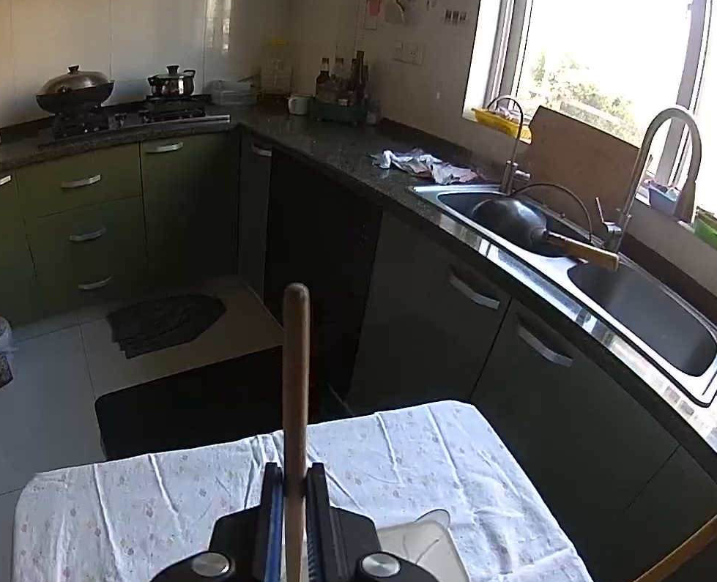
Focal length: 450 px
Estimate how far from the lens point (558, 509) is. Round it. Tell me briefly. 29 inches from the camera.
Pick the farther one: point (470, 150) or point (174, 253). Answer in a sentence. I'd go with point (174, 253).
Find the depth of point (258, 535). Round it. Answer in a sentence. The depth is 3 inches.
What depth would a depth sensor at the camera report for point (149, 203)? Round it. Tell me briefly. Close to 62 inches.
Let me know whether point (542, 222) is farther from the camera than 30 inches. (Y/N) Y.
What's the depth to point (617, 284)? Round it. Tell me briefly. Roughly 39 inches.
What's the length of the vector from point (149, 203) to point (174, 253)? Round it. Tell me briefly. Close to 10 inches.
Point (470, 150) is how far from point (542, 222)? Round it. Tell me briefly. Just about 23 inches.
